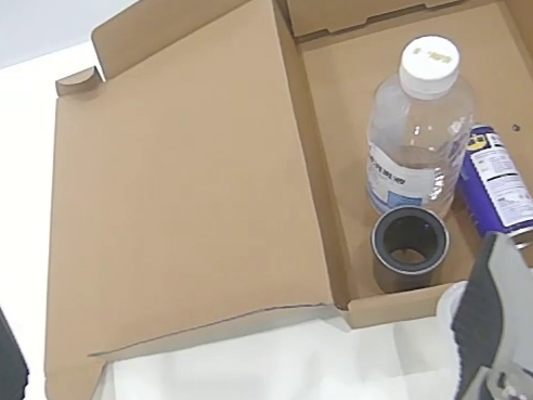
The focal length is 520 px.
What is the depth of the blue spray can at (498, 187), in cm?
35.8
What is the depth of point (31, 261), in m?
0.516
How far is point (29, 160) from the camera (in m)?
0.571
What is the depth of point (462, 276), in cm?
39.8
